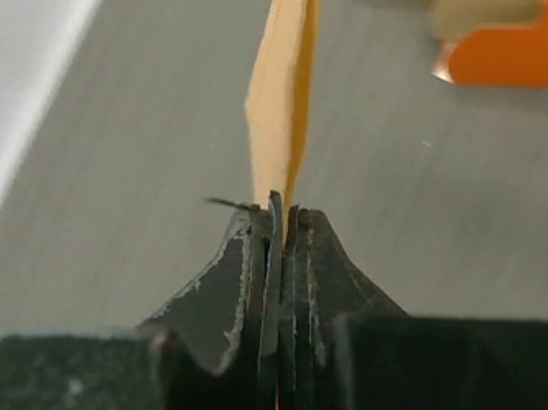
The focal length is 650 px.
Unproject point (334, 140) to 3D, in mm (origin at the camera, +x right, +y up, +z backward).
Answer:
(49, 52, -513)

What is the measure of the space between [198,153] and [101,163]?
0.119m

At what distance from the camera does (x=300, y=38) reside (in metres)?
0.134

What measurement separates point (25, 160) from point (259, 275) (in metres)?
0.657

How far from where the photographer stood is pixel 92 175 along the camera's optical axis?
0.645 m

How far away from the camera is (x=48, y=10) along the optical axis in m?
0.681

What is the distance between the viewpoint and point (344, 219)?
19.52 inches

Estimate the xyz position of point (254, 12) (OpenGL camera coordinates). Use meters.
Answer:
(-0.018, 0.176, -0.580)

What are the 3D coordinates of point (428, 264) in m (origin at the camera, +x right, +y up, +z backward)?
(0.109, -0.041, -0.456)

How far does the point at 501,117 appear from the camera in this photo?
0.448m

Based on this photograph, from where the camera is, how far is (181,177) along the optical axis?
0.586m

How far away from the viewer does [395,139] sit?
1.594ft

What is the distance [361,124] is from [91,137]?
29.7 cm

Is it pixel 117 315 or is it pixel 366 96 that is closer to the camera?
pixel 366 96

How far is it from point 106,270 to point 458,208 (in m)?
0.330

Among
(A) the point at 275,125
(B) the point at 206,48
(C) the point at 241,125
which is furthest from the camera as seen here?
(B) the point at 206,48

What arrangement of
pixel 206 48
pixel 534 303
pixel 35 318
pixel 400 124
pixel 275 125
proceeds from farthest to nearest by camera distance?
pixel 35 318
pixel 206 48
pixel 400 124
pixel 534 303
pixel 275 125

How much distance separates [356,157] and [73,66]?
36.0 centimetres

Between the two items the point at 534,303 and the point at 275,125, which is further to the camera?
the point at 534,303

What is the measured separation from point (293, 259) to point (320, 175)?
40.5 centimetres

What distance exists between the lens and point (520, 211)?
430mm

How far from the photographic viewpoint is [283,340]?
0.093 meters

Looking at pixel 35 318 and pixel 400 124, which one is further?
pixel 35 318
